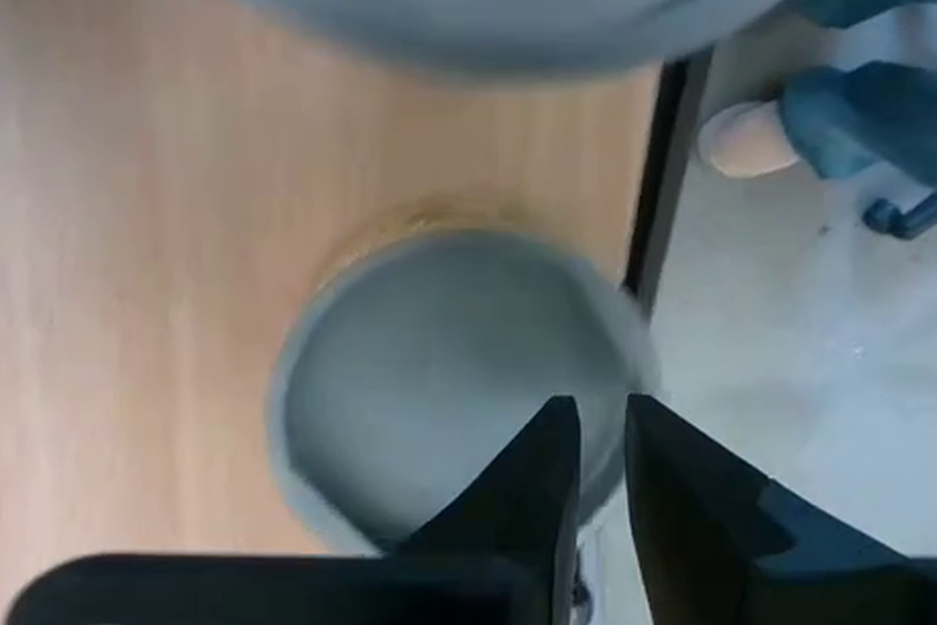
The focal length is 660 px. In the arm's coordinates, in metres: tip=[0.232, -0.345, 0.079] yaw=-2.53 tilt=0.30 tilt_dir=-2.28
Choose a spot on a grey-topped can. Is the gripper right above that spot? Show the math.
Grey-topped can: pixel (457, 371)
Going straight down, the gripper lands at: (542, 362)
Error right in the picture ≈ -0.016 m
Error up in the picture ≈ -0.001 m
Picture right, in the arm's axes = (cos(yaw), sin(yaw)) = (cos(-2.53), sin(-2.53)) = (-0.819, -0.574)
Picture up, in the arm's axes = (-sin(yaw), cos(yaw)) = (0.574, -0.819)
Move = error right · picture right + error up · picture up = -0.016 · (-0.819, -0.574) + (-0.001) · (0.574, -0.819) = (0.013, 0.010) m
New position = tip + move = (0.232, -0.345) + (0.013, 0.010) = (0.245, -0.335) m
Distance to move = √(0.013² + 0.010²) = 0.016 m
Lined up (within 0.02 m)? 0.016 < 0.02, so yes
